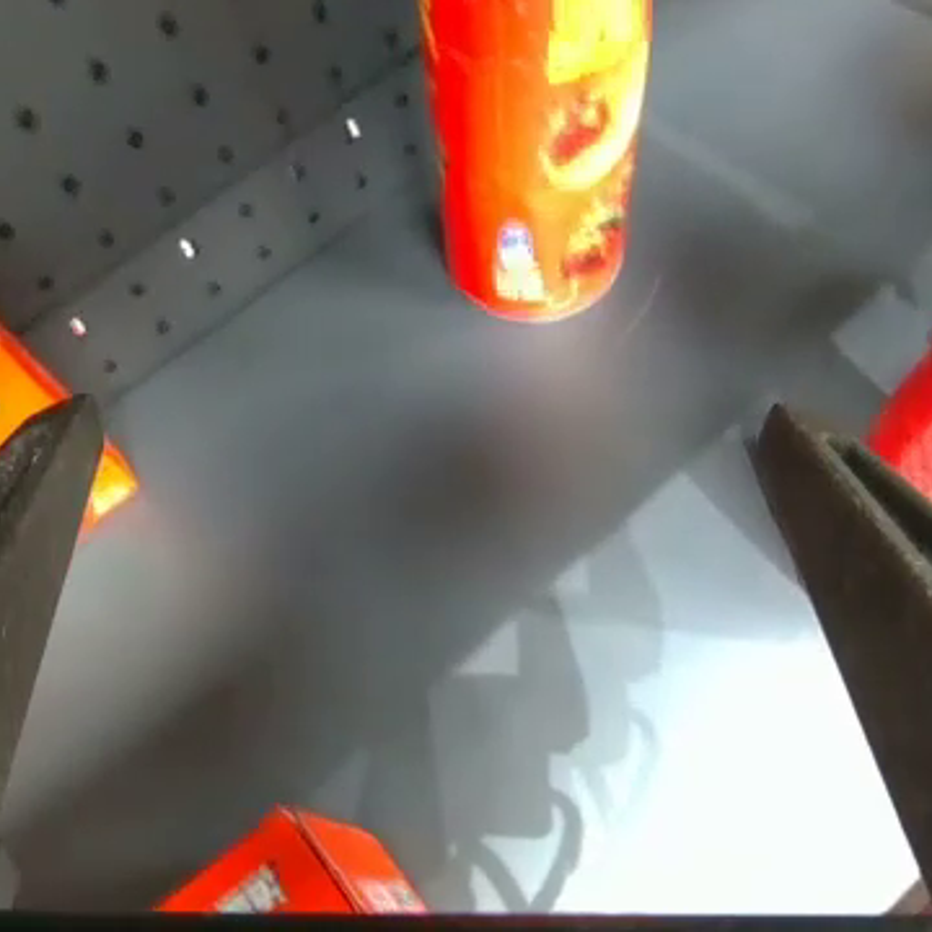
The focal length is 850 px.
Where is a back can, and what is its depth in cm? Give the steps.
Pixel: (539, 143)
Opposite edges: (441, 160), (632, 160)
Size in pixels = 632 - 441 = 191 px
Actual size ≈ 5.7 cm
Depth = focal length * actual size / size in pixels = 850 * 5.7 / 191 = 25.4 cm
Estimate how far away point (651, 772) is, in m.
0.23
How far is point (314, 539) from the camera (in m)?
0.28
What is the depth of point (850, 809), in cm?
22.5
